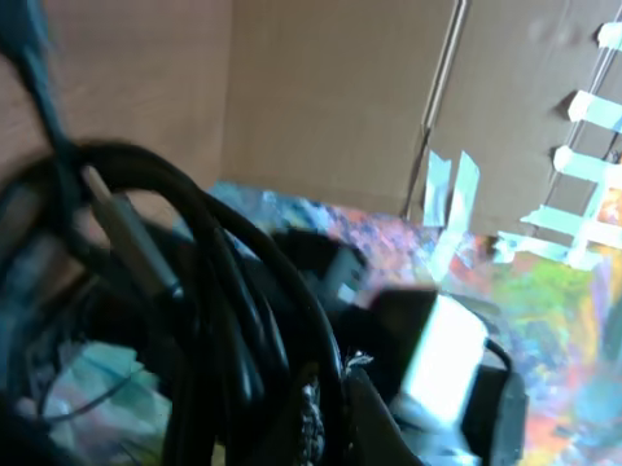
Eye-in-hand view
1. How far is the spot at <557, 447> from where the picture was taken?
Close to 130.1 cm.
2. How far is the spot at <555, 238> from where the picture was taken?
Close to 98.6 cm.
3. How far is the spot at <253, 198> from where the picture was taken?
Close to 105.0 cm.
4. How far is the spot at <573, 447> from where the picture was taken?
Close to 129.4 cm.
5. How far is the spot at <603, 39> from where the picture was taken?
Close to 78.4 cm.
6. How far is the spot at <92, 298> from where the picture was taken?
Close to 45.3 cm.
